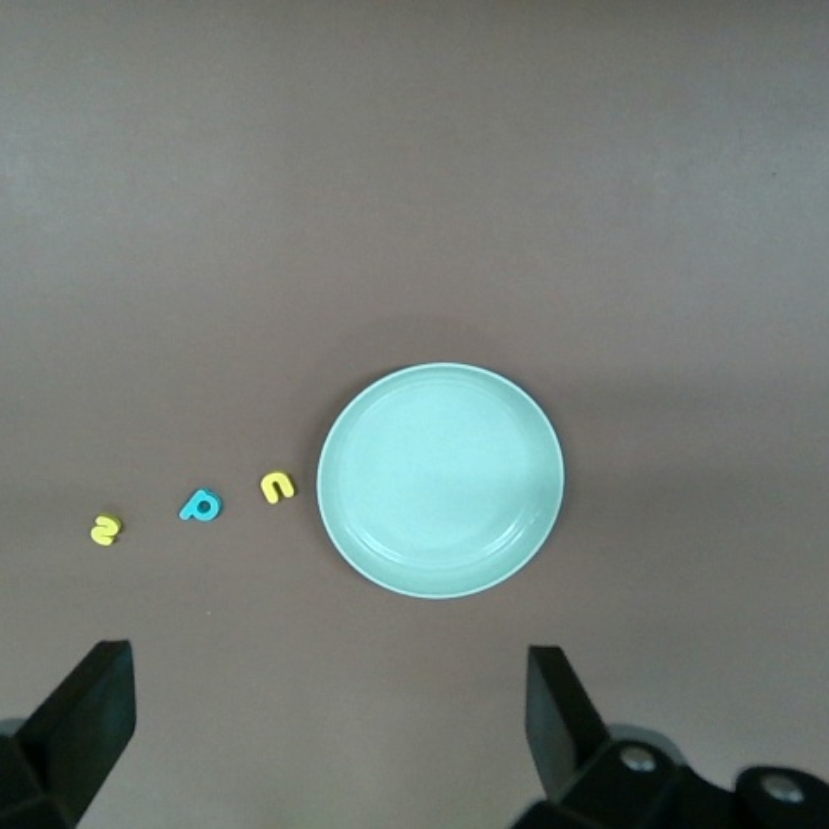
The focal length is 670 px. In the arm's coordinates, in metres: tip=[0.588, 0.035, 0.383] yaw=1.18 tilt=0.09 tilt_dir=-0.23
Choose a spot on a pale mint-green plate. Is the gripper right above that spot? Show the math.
Pale mint-green plate: pixel (439, 465)
Where the gripper would land: (355, 400)
Error right in the picture ≈ 0.069 m
Error up in the picture ≈ -0.059 m
Picture right, in the arm's axes = (cos(yaw), sin(yaw)) = (cos(1.18), sin(1.18)) = (0.381, 0.925)
Picture up, in the arm's axes = (-sin(yaw), cos(yaw)) = (-0.925, 0.381)
Move = error right × picture right + error up × picture up = 0.069 × (0.381, 0.925) + (-0.059) × (-0.925, 0.381) = (0.081, 0.041) m
Target = tip + move = (0.588, 0.035) + (0.081, 0.041) = (0.669, 0.076) m
Distance to move = √(0.081² + 0.041²) = 0.091 m
Lined up (within 0.02 m)? 0.091 ≥ 0.02, so no
